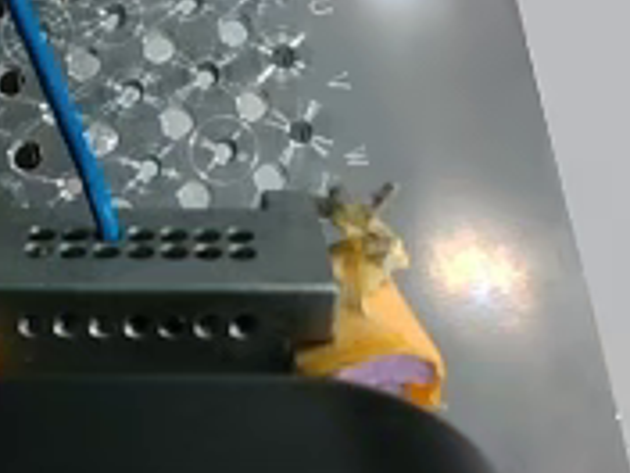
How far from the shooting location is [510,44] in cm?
28.8

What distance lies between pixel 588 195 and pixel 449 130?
0.138 ft

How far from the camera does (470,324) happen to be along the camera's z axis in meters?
0.286

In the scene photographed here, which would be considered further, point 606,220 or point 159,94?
point 606,220

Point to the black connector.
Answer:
(134, 263)

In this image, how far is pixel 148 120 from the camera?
0.891 ft

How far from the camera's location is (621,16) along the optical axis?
29.9 cm

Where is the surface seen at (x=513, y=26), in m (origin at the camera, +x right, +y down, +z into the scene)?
(0.050, -0.054, 0.288)

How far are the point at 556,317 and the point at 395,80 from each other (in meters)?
0.073

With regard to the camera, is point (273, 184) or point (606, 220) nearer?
point (273, 184)

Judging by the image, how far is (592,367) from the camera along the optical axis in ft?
0.954

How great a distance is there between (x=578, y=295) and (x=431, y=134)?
5.6 cm

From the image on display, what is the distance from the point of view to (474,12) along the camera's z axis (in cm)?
28.6

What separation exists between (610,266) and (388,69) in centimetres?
7.9

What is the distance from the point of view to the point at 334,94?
0.280 m

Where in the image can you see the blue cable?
(26, 30)

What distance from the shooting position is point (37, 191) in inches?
10.53

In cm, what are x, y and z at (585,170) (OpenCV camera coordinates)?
(7.0, -1.8, 29.8)
